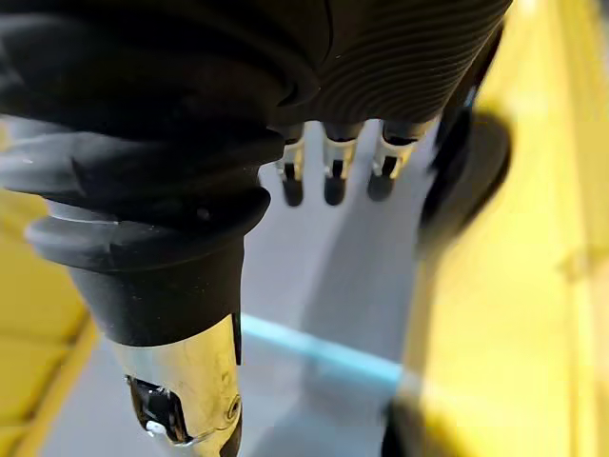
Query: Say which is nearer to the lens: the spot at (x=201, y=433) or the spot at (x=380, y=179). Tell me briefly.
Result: Going with the spot at (x=201, y=433).
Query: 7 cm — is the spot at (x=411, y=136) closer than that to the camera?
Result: No.
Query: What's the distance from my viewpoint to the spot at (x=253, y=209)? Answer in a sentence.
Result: The depth is 6.6 cm.
